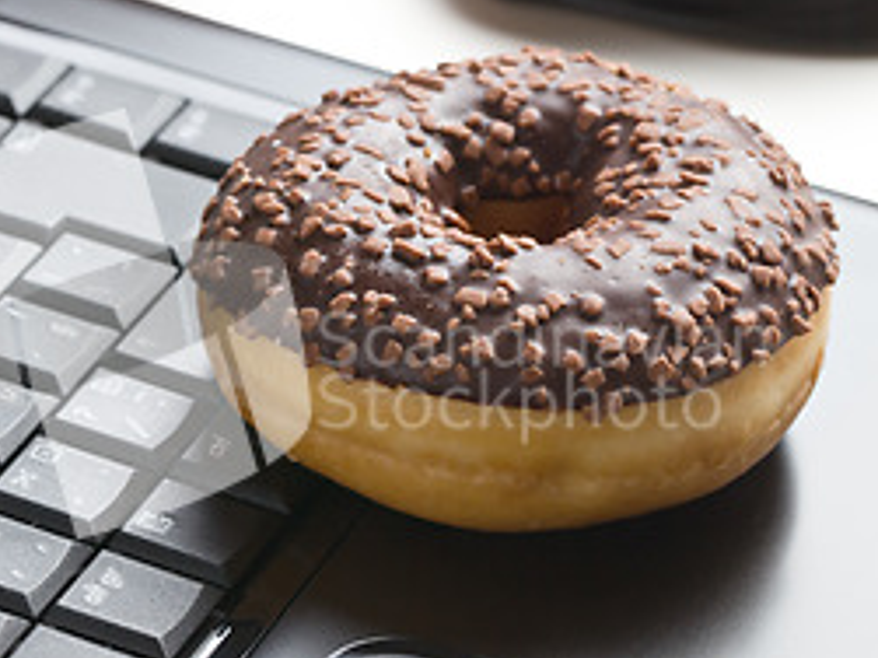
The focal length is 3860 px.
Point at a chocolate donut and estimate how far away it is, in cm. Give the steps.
Position in the image: (519, 288)
Opposite edges: (197, 274), (827, 309)
Apparent size = sqrt((827 - 197)**2 + (309 - 274)**2) = 631 px
Actual size ~ 8.6 cm
Depth = focal length * actual size / apparent size = 3860 * 8.6 / 631 = 52.6 cm
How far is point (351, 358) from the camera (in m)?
0.52
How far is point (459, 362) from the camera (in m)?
0.52
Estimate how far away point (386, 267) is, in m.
0.53
